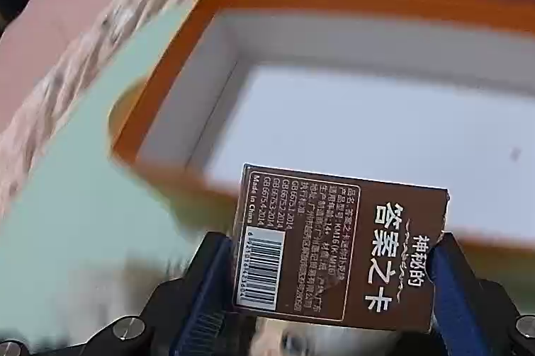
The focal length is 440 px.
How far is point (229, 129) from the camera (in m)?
0.282
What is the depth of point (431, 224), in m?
0.111
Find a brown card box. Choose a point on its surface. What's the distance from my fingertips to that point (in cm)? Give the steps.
Where the fingertips would meet: at (328, 253), depth ≈ 12.9 cm
Brown card box: at (339, 250), depth ≈ 10.8 cm
Ahead = object depth − fingertip depth = 10.8 − 12.9 = -2.1 cm
Right of the fingertips ≈ 0.3 cm
Down from the fingertips ≈ -0.7 cm
Distance = √(ahead² + right² + down²) = √((-2.1)² + 0.3² + (-0.7)²) = 2.2 cm
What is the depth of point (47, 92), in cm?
57.1
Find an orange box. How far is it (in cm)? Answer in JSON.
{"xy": [400, 119], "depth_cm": 26.2}
